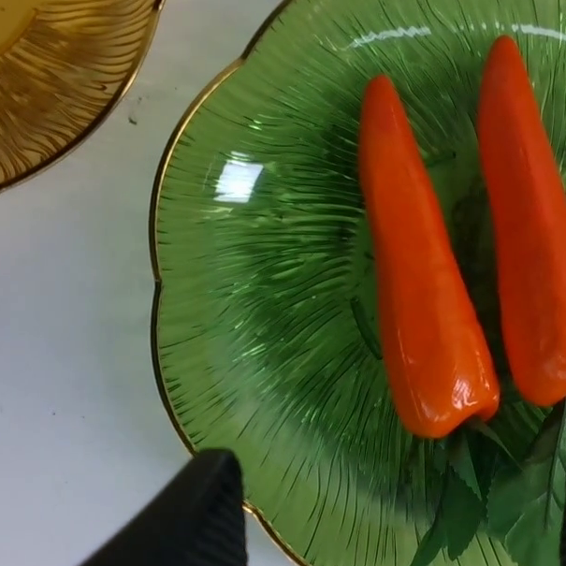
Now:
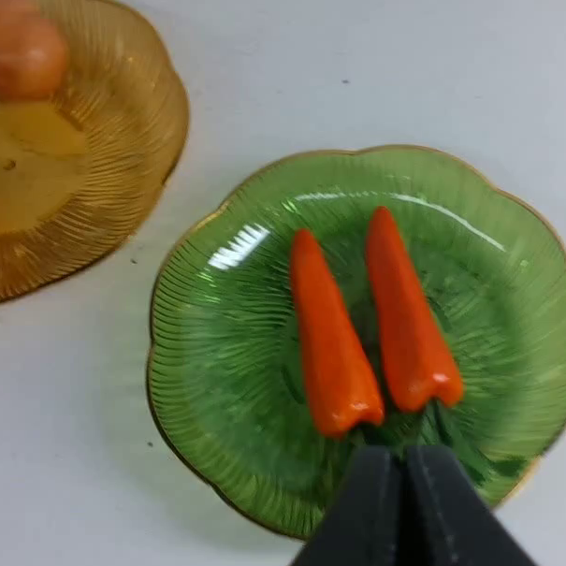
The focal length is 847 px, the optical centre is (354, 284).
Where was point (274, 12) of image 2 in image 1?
out of view
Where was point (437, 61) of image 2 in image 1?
out of view
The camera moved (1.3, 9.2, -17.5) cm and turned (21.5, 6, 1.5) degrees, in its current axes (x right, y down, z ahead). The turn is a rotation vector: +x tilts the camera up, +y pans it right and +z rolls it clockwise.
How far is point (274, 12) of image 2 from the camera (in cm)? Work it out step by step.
Same point in image 1: out of view, so can't triangulate
Depth ≈ 61.3 cm
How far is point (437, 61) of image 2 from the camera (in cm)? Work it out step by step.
Same point in image 1: out of view, so can't triangulate
Depth ≈ 59.9 cm
